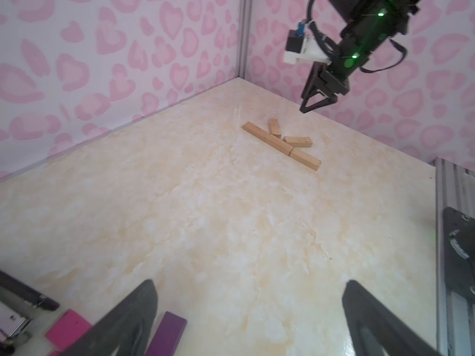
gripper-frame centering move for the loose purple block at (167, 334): left: 4 inches and down: 7 inches
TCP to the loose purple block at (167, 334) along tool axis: 3 inches
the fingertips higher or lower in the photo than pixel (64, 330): higher
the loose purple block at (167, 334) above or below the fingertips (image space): below
